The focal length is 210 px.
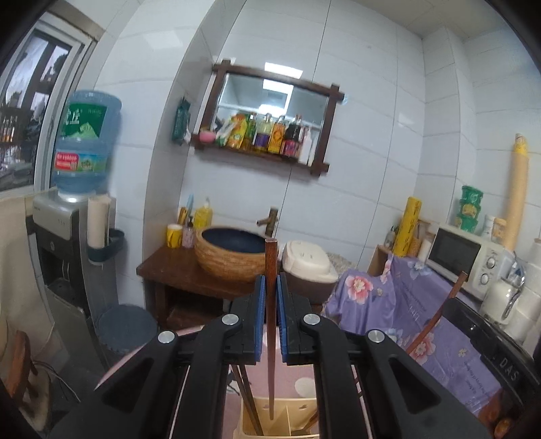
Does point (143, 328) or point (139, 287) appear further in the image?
point (139, 287)

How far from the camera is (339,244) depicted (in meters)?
1.251

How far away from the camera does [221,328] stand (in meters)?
0.069

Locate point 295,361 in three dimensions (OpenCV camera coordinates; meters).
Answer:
(0.008, 0.047, 0.062)

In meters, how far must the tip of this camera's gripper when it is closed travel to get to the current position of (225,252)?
0.653

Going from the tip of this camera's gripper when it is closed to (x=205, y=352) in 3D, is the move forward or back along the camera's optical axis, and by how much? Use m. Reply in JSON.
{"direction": "back", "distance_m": 0.075}

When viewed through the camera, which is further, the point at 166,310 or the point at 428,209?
the point at 428,209

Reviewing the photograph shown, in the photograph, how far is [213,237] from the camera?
3.210ft

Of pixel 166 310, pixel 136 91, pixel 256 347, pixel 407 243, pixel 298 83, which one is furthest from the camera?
pixel 407 243

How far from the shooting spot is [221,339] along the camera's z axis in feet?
0.208

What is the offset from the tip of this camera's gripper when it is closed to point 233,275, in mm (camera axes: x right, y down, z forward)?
(-148, 158, 661)

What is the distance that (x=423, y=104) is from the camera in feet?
3.417

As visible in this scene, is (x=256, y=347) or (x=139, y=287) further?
(x=139, y=287)

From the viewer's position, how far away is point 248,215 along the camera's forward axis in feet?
3.830

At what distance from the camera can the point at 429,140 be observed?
3.423 ft

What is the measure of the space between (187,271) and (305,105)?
3.522 feet

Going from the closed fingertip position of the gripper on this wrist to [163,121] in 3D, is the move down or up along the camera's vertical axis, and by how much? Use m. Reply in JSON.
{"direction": "up", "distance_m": 0.457}

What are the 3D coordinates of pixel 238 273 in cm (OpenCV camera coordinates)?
(-12.6, 18.2, 78.8)

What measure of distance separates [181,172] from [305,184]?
2.296 feet

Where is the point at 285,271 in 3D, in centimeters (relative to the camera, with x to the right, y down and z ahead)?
(5.4, 17.0, 77.7)

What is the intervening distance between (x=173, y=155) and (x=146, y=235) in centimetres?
40.1

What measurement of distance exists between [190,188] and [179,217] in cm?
17.5

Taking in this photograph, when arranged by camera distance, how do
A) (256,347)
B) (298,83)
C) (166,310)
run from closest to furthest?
1. (256,347)
2. (166,310)
3. (298,83)

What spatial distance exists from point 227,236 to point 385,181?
3.375ft

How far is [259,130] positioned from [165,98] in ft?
1.675

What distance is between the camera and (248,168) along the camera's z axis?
1108 mm

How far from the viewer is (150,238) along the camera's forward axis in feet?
2.733
